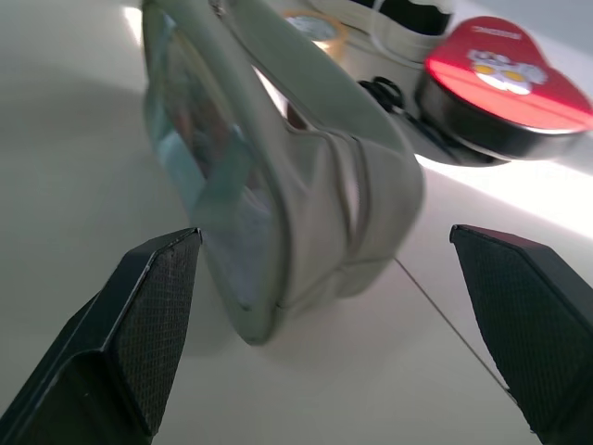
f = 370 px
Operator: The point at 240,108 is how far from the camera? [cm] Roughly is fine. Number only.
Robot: 14
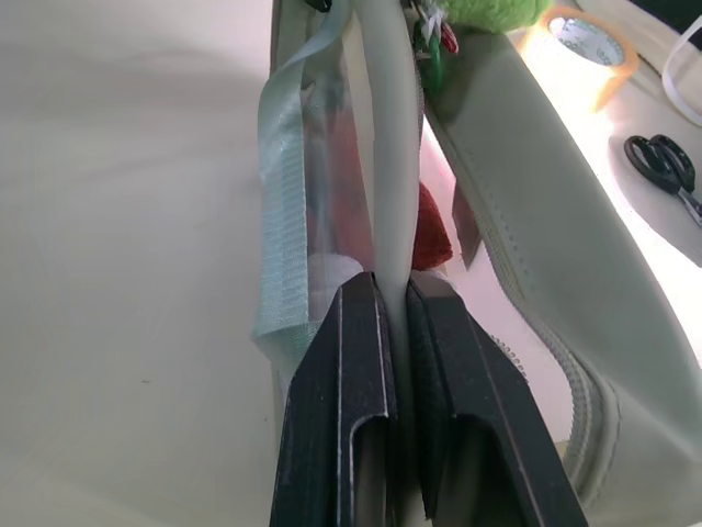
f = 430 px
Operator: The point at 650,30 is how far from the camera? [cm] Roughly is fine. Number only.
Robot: 44
